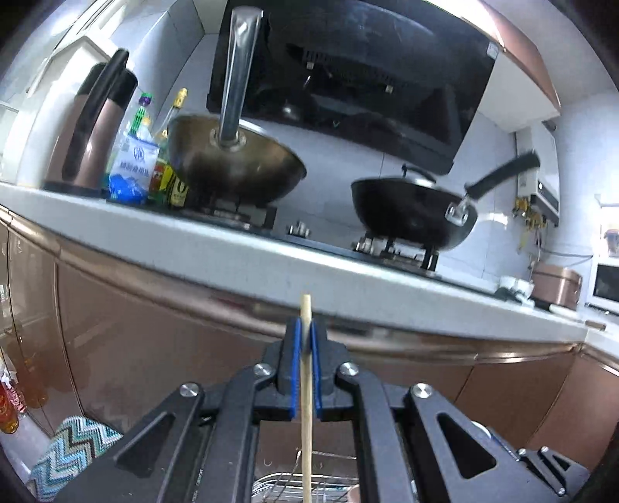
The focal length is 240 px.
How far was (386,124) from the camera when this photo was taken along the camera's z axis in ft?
2.16

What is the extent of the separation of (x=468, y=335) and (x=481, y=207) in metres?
0.90

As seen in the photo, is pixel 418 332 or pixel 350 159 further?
pixel 350 159

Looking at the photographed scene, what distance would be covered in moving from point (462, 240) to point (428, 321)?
14.10 inches

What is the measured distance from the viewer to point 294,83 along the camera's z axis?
1.939 ft

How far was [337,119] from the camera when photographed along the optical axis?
2.211ft

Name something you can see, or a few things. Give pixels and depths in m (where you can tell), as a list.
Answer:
- steel wok (231, 163): 0.370 m
- wire rack (320, 480)
- black wok (409, 213): 0.431 m
- white countertop (231, 252): 0.188 m
- wooden chopstick (306, 406): 0.114 m
- kettle (92, 131)

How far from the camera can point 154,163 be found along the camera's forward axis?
1.487 ft

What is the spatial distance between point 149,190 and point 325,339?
578mm

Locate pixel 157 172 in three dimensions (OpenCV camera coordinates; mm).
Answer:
(-380, -223, 488)

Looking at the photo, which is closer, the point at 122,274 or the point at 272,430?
the point at 122,274

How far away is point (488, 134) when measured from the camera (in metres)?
0.78

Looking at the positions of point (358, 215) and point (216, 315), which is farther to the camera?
point (358, 215)

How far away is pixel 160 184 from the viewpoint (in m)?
0.53

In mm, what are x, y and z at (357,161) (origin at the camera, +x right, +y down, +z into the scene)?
(176, -340, 760)

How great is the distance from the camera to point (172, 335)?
0.20 m

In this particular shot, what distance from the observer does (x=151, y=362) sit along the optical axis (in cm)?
20.1

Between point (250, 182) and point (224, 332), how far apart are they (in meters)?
0.30
